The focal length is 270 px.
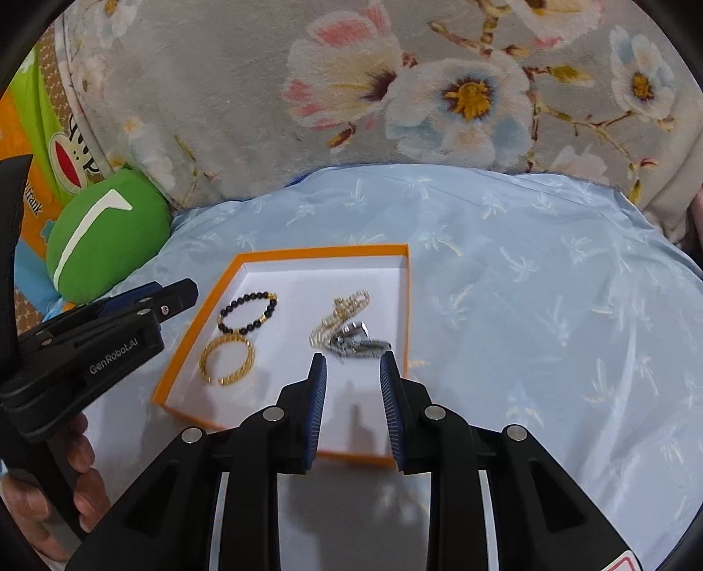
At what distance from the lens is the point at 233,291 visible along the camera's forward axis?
30.7 cm

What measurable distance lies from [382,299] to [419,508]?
7.53 inches

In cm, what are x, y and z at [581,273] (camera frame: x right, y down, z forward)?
(25.4, -2.4, 22.4)

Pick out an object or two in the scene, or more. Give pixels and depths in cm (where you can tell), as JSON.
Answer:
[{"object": "orange-rimmed white box", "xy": [325, 251], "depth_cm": 29.7}, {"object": "gold bangle", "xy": [203, 363]}, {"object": "pearl bracelet", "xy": [343, 309]}, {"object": "green cushion", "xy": [106, 228]}, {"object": "black bead bracelet", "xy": [244, 299]}]

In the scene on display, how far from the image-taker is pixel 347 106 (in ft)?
1.051

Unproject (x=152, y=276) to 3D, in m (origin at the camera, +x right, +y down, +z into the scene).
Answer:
(-0.350, -0.034, 0.379)

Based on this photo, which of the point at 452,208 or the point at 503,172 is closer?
the point at 452,208

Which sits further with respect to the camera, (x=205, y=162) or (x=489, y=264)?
(x=205, y=162)

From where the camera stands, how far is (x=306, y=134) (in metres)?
0.369

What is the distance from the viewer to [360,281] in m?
0.290

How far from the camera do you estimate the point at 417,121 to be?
0.322 metres

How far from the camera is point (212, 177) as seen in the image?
43.6 centimetres

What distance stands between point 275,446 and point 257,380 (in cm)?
17.0

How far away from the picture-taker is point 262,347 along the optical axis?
0.248 meters

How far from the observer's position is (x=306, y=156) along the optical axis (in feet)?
1.326

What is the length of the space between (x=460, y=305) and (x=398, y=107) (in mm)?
281

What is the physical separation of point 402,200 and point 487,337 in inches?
8.13
